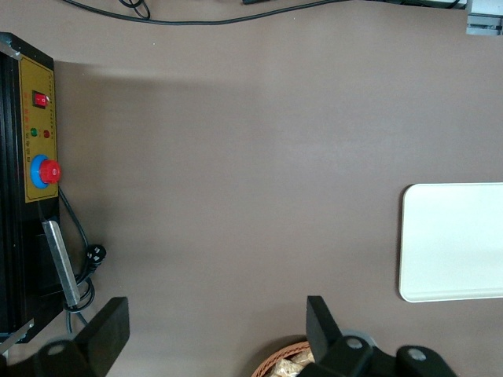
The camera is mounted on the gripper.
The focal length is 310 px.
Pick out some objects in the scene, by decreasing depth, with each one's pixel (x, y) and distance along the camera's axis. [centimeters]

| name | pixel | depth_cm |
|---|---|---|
| white rectangular tray | [452, 234] | 65.9 |
| wrapped snack | [305, 357] | 60.9 |
| brown wicker basket | [266, 365] | 60.7 |
| black control box | [31, 297] | 46.8 |

